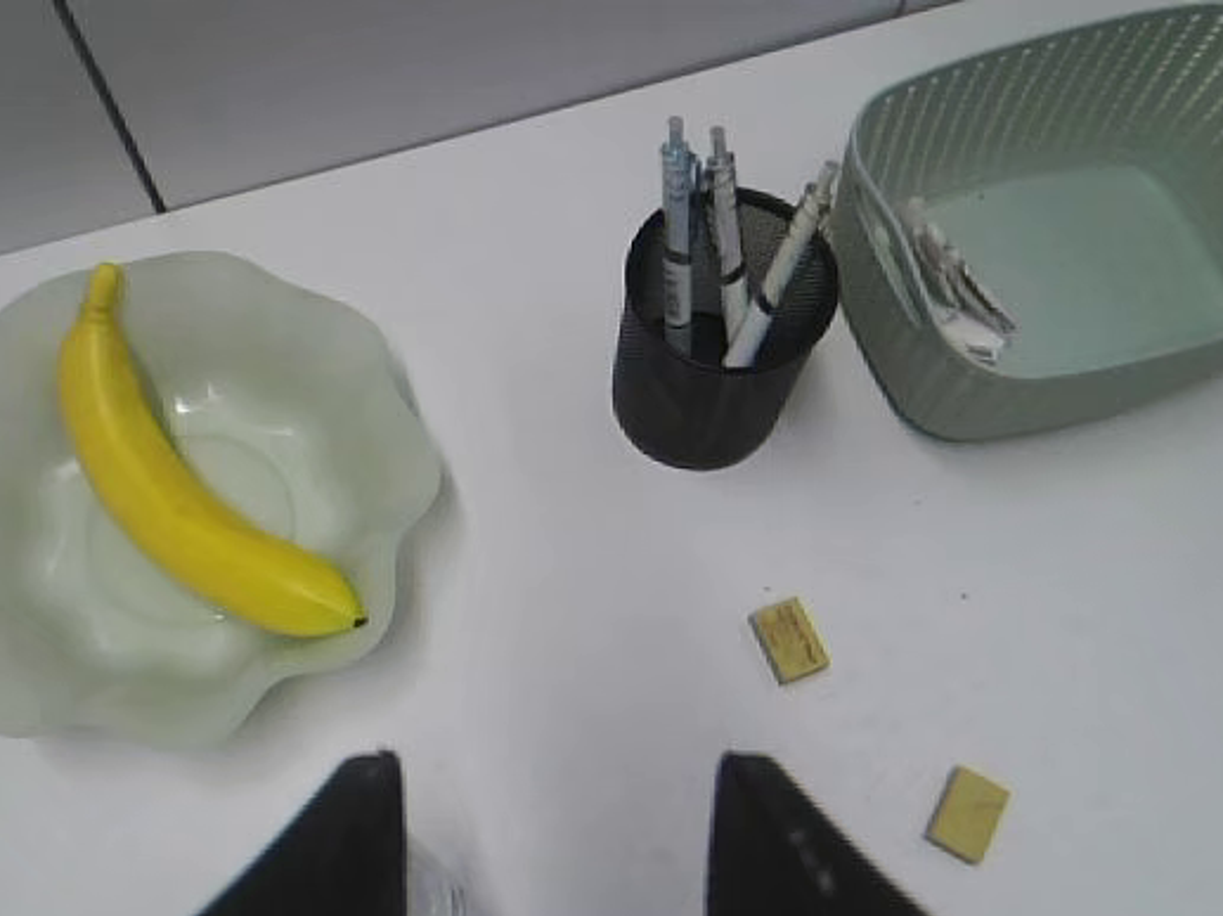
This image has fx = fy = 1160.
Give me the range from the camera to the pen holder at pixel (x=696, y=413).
about 18.6 in

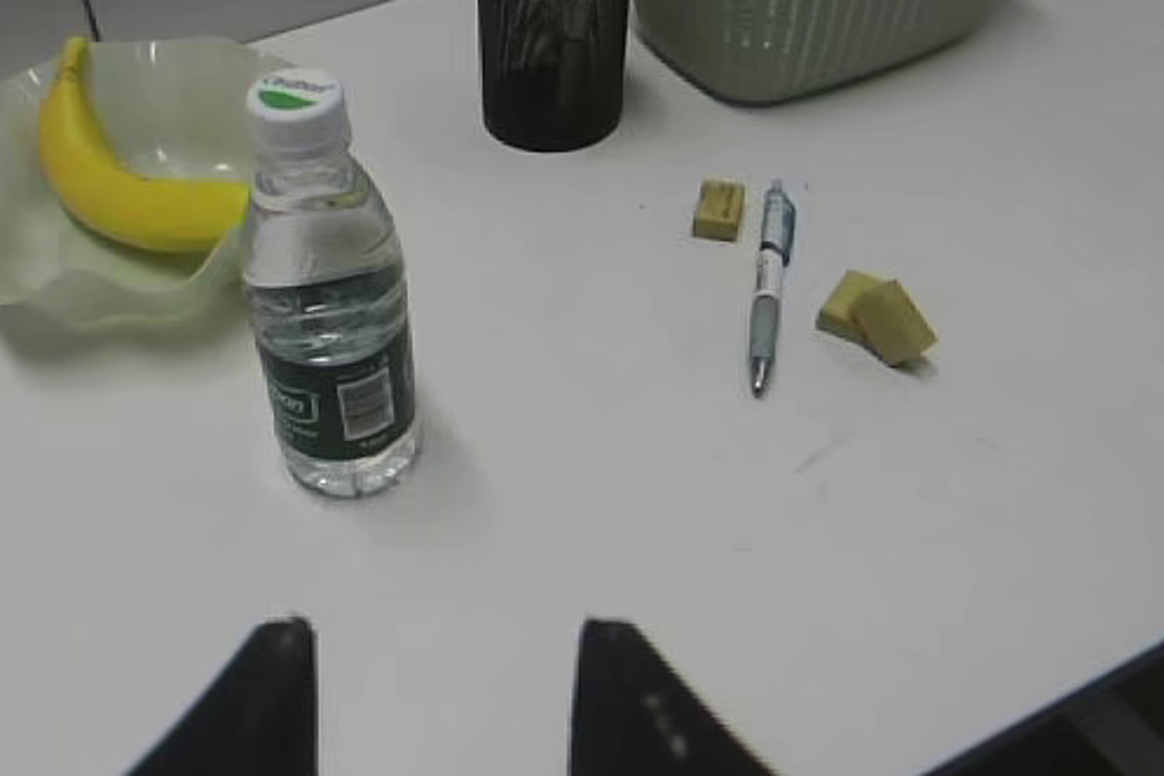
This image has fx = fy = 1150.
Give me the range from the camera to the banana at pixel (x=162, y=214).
about 21.4 in

